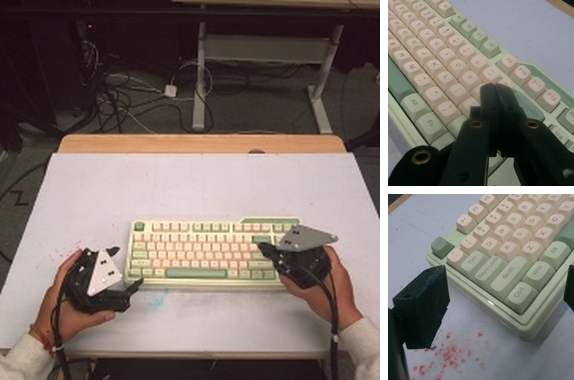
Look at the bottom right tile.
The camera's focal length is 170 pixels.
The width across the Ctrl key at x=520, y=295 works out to 2.1 cm.
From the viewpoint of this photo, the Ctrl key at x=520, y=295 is 12.4 cm away.
